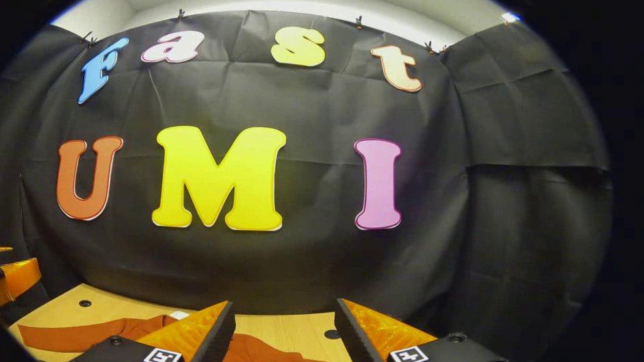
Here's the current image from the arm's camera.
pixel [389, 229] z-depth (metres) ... 0.674
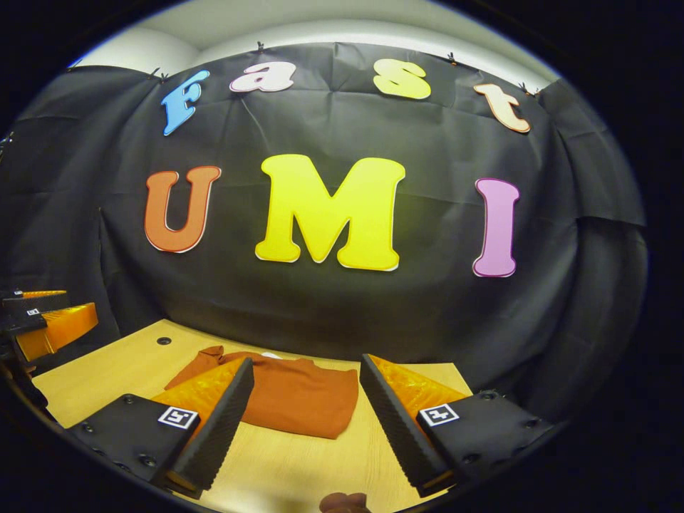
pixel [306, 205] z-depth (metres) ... 0.563
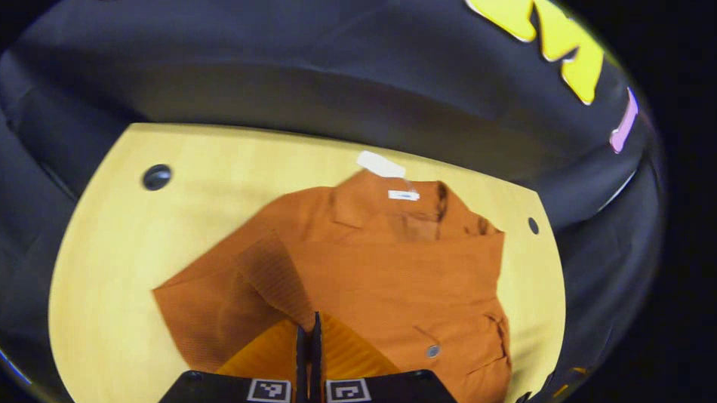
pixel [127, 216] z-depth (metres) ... 0.223
